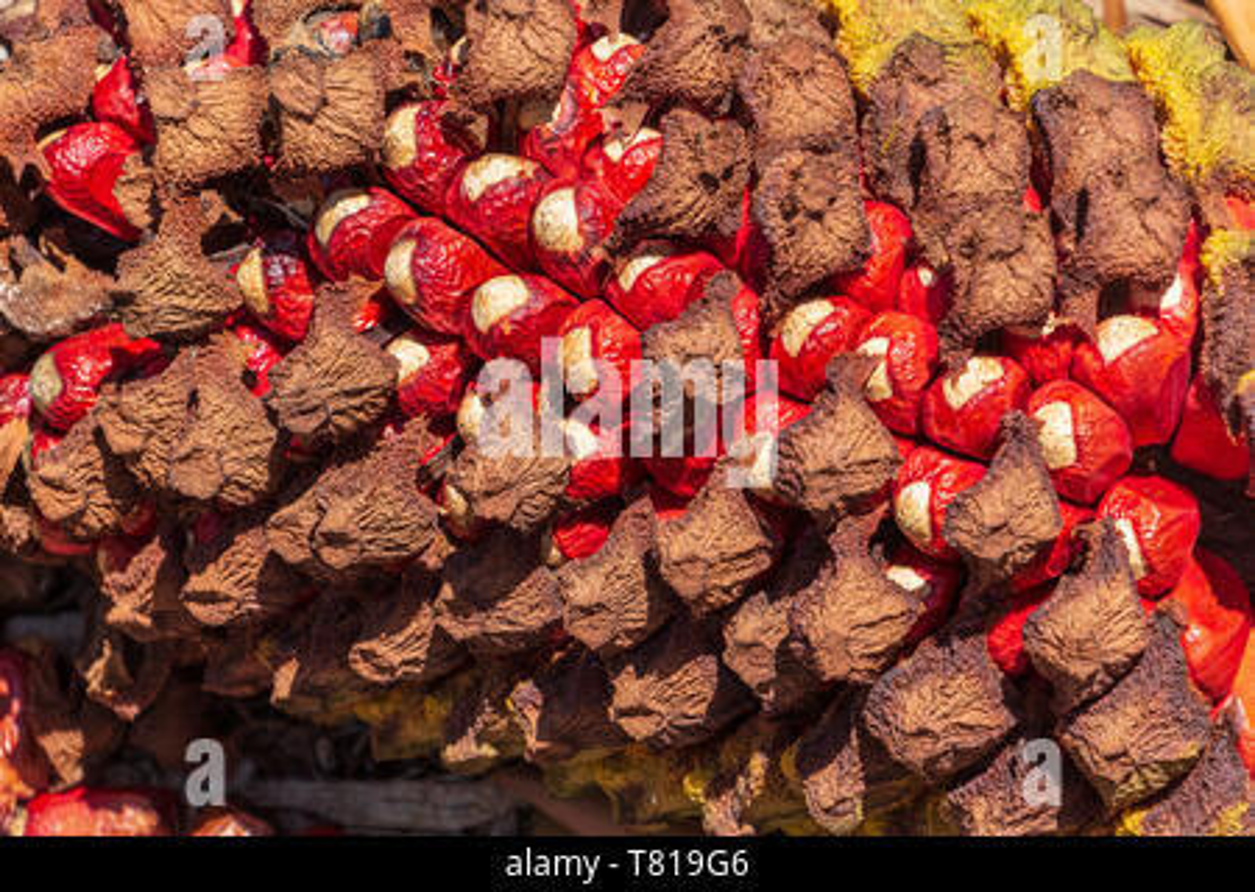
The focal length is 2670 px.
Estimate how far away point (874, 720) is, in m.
0.54
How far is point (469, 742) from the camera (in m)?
0.61
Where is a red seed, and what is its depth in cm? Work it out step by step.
Location: (1136, 374)
Edges: (1105, 319), (1169, 436)
Apparent size = √((1169 - 1105)² + (436 - 319)²) = 133 px
Actual size ≈ 2.6 cm
Depth = focal length · actual size / apparent size = 2670 · 2.6 / 133 = 52.2 cm
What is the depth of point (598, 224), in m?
0.54
